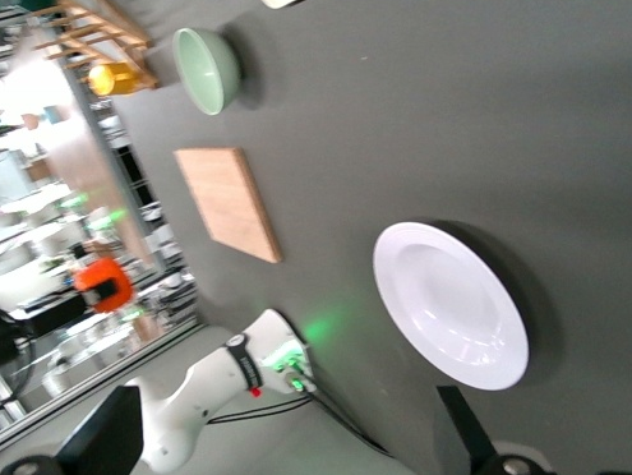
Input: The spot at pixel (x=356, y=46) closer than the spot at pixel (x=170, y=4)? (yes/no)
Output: Yes
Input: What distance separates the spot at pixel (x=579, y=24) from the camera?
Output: 34.1 centimetres
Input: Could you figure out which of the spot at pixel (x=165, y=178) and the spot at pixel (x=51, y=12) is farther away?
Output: The spot at pixel (x=165, y=178)
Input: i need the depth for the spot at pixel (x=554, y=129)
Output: 39.3 centimetres
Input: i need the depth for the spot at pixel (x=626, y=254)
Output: 39.5 centimetres
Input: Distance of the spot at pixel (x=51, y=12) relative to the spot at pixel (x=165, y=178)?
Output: 48.7 centimetres
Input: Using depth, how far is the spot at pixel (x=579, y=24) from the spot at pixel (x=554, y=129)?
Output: 8.1 centimetres
